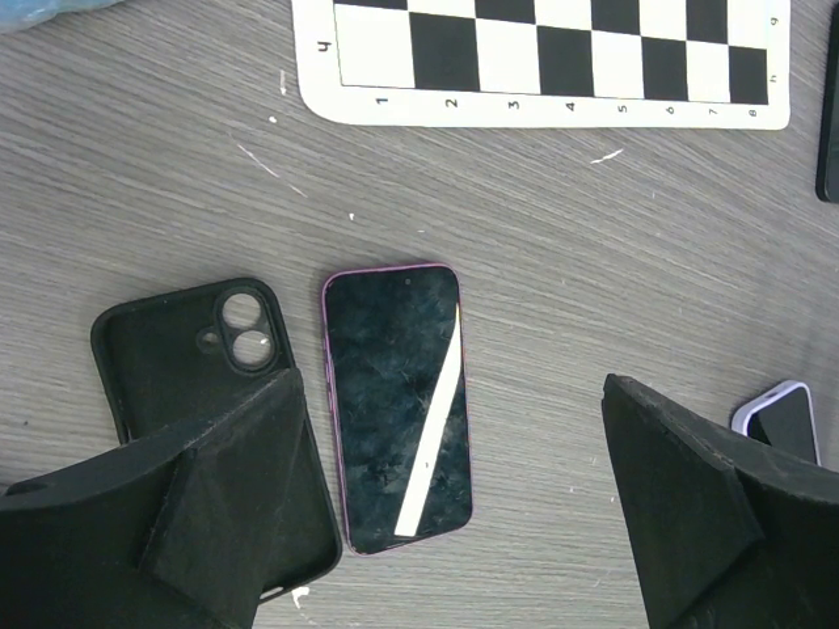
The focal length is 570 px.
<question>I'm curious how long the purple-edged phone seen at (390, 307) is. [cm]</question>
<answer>14.5 cm</answer>
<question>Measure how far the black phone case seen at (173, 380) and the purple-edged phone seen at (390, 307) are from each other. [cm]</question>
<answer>10.2 cm</answer>
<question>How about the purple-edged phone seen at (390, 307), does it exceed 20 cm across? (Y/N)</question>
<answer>N</answer>
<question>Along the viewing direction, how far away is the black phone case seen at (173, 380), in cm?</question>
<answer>24.6 cm</answer>
